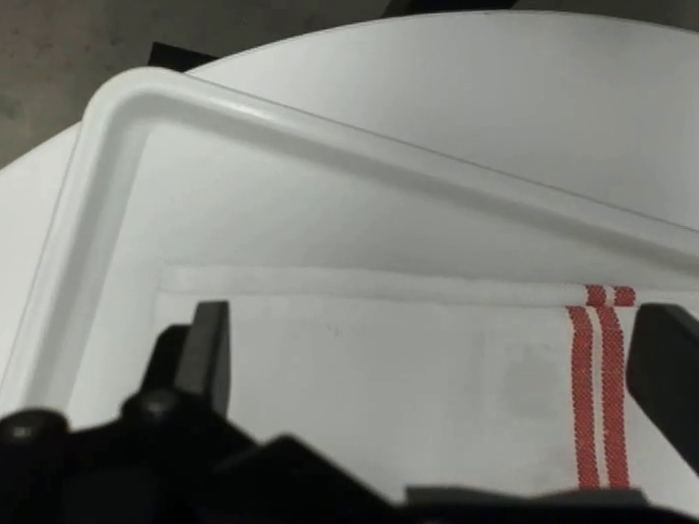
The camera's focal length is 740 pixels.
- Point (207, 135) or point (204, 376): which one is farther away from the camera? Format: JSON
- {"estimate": "point (207, 135)"}
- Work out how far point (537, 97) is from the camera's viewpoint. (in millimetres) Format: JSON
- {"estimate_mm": 389}
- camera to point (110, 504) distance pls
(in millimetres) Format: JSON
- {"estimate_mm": 113}
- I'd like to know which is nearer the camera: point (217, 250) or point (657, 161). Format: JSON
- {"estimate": "point (217, 250)"}
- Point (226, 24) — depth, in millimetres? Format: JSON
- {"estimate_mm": 1106}
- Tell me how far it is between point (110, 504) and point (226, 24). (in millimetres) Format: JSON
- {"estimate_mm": 1082}
